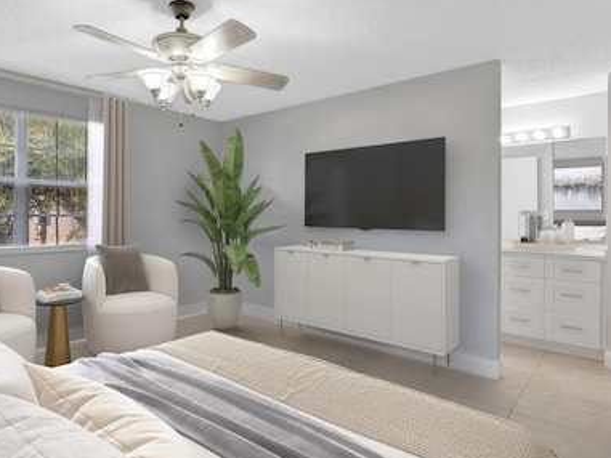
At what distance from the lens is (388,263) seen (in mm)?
3587

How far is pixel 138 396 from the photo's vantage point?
1.36m

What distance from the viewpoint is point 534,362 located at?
388 centimetres

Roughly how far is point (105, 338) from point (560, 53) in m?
3.89

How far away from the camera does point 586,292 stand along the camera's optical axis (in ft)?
13.3

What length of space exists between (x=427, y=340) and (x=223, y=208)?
7.20 feet

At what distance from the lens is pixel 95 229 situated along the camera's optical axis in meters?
3.80

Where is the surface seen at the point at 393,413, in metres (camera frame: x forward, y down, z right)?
(1.43, 0.58, 0.26)

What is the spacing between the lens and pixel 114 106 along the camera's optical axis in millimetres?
3876

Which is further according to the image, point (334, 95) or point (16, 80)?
point (334, 95)

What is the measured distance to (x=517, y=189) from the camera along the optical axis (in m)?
4.83

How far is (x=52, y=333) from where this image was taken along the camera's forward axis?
2910mm

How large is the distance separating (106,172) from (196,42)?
91.0 inches

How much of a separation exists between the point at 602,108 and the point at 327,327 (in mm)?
3185

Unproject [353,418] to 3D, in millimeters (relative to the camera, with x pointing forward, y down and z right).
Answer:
(1391, 585, 132)

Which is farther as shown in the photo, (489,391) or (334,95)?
(334,95)

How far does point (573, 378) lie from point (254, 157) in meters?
3.45

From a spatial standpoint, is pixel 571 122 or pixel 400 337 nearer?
pixel 400 337

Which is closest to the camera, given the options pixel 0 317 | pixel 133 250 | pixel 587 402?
pixel 0 317

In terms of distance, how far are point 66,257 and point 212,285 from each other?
1858mm

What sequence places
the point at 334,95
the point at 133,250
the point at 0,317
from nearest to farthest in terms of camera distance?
the point at 0,317 → the point at 133,250 → the point at 334,95

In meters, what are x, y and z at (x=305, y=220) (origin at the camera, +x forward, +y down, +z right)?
(4.57, -0.10, -0.04)

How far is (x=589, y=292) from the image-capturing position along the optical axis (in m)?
4.03
